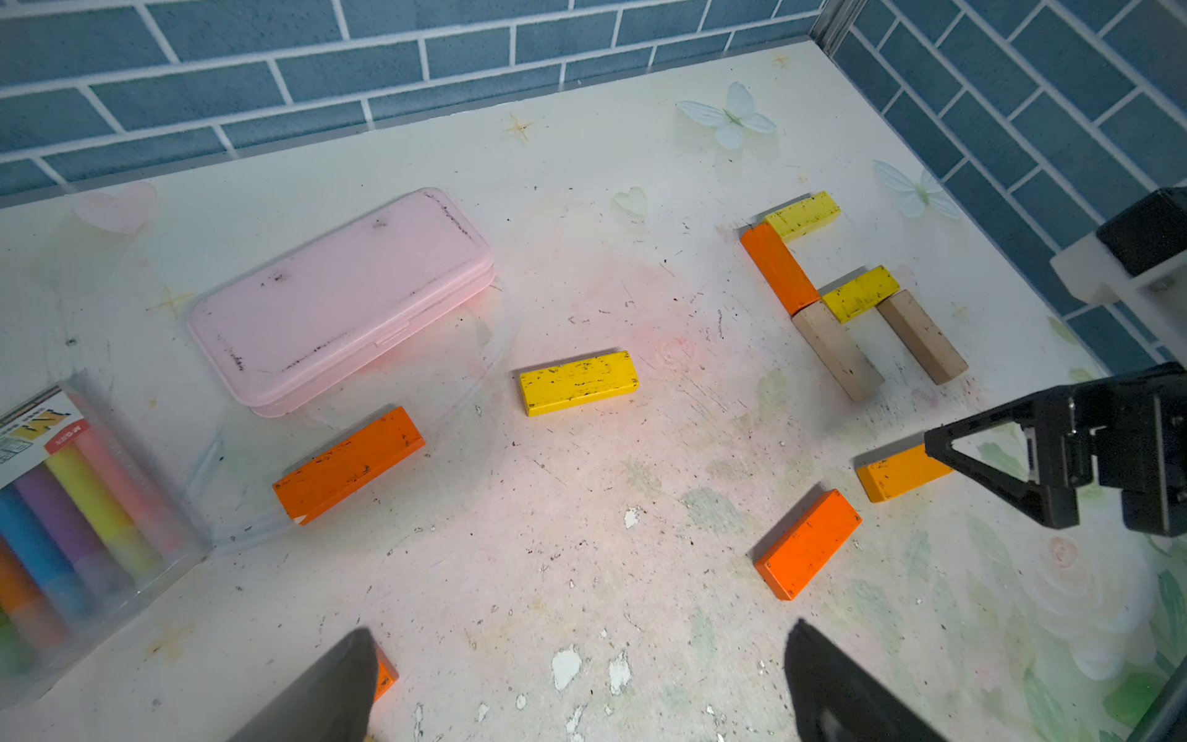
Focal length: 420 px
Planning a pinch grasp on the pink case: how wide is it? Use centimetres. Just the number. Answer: 9.2
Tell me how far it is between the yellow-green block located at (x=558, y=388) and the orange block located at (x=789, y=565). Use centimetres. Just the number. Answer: 20.3
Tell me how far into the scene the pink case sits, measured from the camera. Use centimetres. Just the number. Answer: 27.8
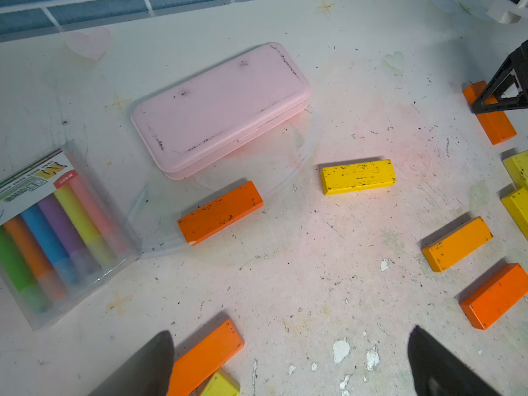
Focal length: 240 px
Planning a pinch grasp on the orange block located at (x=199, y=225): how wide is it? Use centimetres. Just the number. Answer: 3.0
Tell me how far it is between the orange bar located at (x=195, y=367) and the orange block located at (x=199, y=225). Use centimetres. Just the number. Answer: 12.3
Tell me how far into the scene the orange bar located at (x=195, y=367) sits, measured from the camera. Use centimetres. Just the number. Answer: 22.2
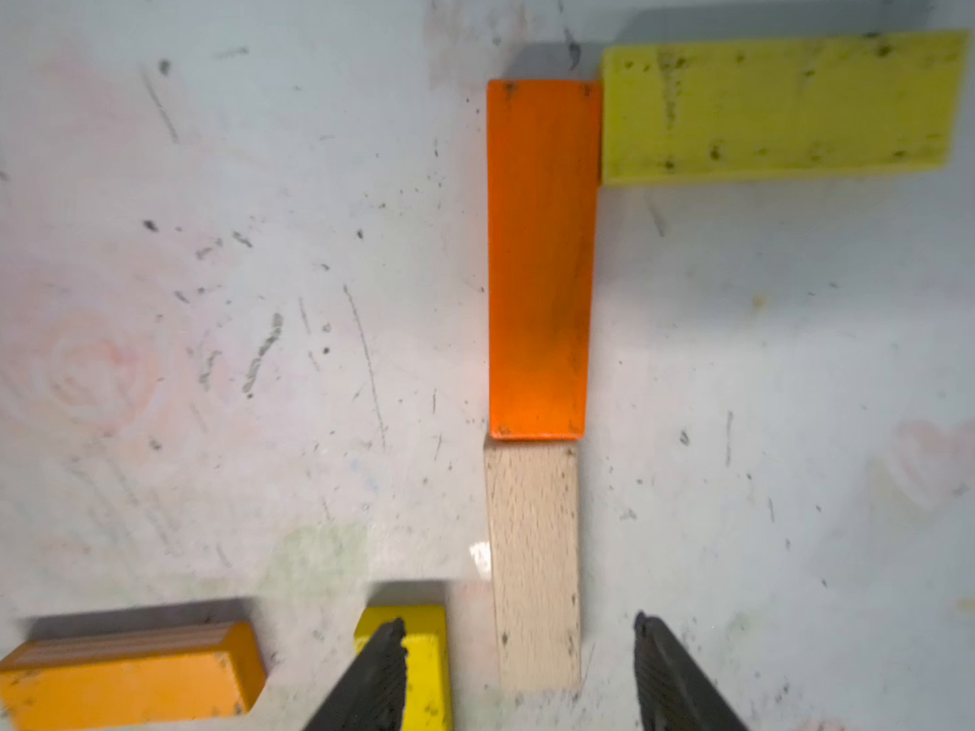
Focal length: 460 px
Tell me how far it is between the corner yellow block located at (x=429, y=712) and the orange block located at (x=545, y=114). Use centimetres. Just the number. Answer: 18.3
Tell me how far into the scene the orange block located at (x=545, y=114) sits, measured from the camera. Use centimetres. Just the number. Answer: 11.4
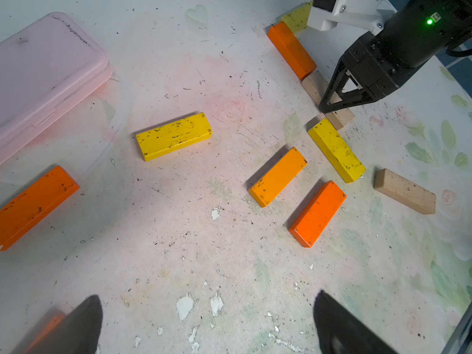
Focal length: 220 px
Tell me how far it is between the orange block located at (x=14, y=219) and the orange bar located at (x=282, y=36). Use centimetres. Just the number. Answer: 39.8
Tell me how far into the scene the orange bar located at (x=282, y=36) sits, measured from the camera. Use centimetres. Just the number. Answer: 32.5
